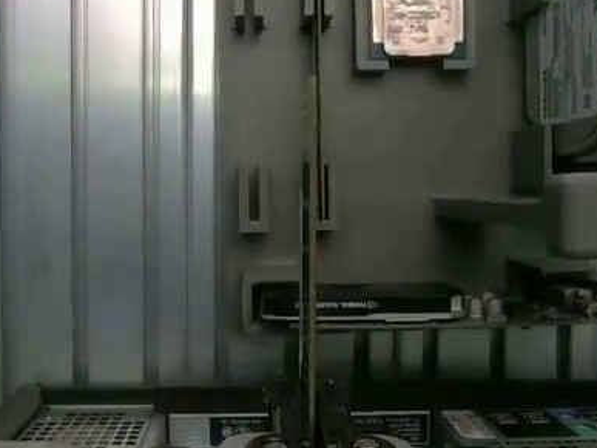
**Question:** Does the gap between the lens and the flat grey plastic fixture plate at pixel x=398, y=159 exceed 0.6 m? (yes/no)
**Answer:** No

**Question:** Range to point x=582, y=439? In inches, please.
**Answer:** 11.9 in

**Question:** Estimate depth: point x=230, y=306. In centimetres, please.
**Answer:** 34.0 cm

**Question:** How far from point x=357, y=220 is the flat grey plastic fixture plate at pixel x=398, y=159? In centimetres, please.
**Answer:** 4.1 cm

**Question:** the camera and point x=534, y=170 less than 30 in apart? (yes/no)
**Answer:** Yes

